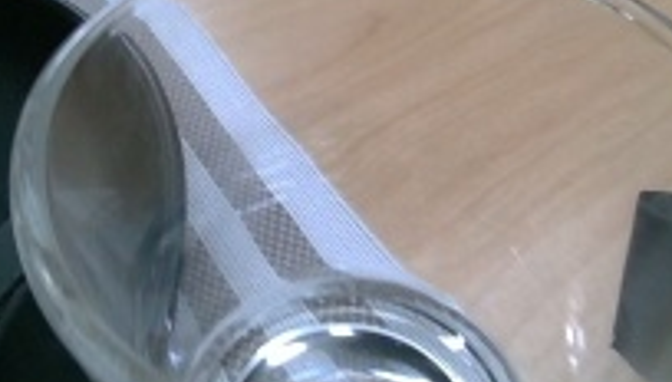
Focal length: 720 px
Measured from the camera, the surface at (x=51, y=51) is 17.5 cm away.
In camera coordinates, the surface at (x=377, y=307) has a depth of 13.8 cm.
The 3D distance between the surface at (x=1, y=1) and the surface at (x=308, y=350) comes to 12.5 cm.
